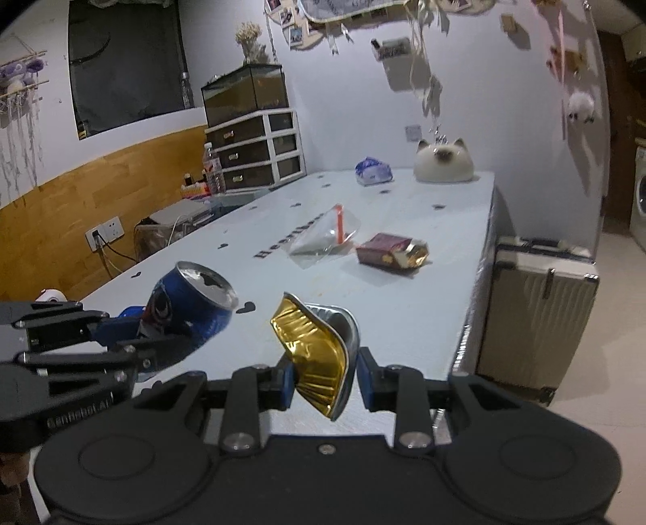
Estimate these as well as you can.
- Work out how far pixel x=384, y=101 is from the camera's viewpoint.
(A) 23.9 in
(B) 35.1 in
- B
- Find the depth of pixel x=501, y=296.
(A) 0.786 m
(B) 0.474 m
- A
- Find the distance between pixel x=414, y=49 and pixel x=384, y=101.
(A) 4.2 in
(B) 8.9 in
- B
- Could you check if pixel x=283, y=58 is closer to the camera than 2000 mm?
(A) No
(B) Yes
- B
